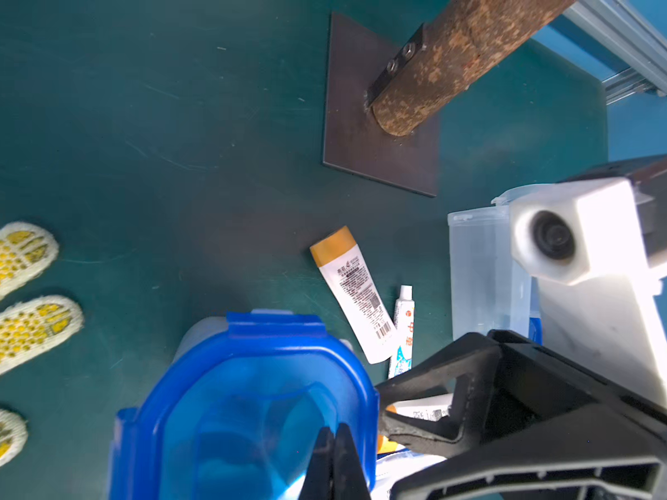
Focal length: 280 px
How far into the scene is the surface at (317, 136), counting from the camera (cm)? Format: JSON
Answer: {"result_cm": 26.4}
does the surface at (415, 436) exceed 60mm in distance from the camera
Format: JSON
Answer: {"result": true}
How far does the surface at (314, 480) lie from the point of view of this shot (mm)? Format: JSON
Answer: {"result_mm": 66}
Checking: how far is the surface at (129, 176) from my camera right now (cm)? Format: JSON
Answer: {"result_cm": 19.8}
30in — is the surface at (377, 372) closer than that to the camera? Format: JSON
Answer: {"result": true}
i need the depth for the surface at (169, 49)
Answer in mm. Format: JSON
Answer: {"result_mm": 217}
